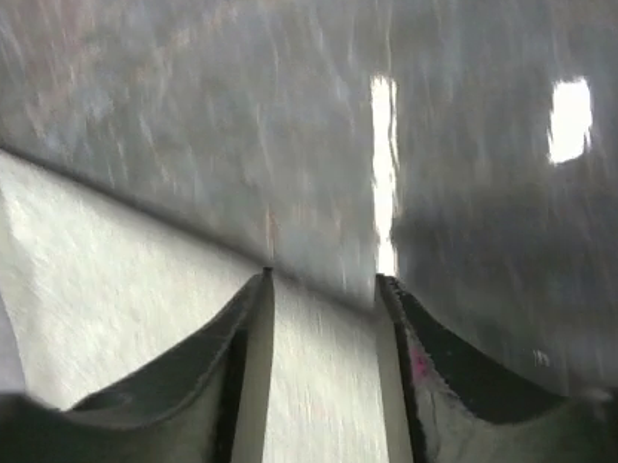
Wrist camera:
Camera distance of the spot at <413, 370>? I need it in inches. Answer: 3.5
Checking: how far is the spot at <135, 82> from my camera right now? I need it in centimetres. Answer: 22.4
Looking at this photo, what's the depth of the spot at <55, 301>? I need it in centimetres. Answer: 37.2
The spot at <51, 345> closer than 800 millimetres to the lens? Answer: yes
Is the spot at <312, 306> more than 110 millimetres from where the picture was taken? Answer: yes
